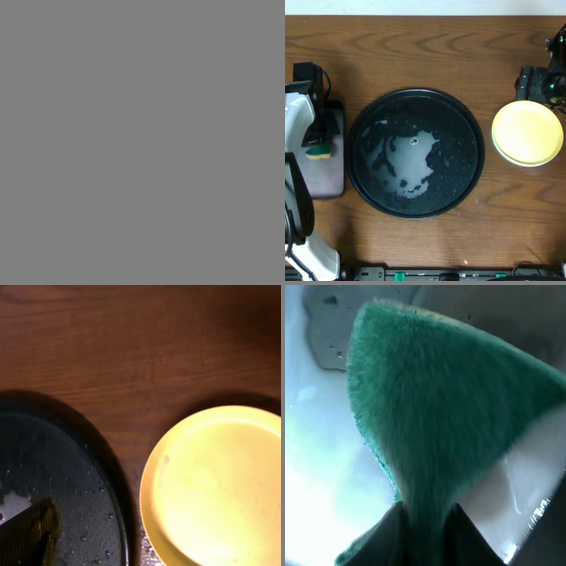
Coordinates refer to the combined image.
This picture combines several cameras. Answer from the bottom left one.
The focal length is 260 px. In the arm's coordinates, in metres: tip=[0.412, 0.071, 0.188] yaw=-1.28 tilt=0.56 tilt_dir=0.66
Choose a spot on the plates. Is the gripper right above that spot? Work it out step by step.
Plates: pixel (239, 486)
Where the gripper would land: (204, 468)
Gap right in the image ~ 0.037 m
Gap up in the image ~ -0.017 m
Image right, in the arm's axes = (cos(yaw), sin(yaw)) = (cos(-1.28), sin(-1.28)) = (0.287, -0.958)
Image up, in the arm's axes = (-sin(yaw), cos(yaw)) = (0.958, 0.287)
Move = gap right * image right + gap up * image up = 0.037 * (0.287, -0.958) + (-0.017) * (0.958, 0.287) = (-0.006, -0.040) m
Goal = tip + move = (0.412, 0.071) + (-0.006, -0.040) = (0.406, 0.031) m
Distance to move = sqrt((-0.006)**2 + (-0.040)**2) = 0.040 m
Lined up (within 0.02 m)? 0.040 >= 0.02, so no
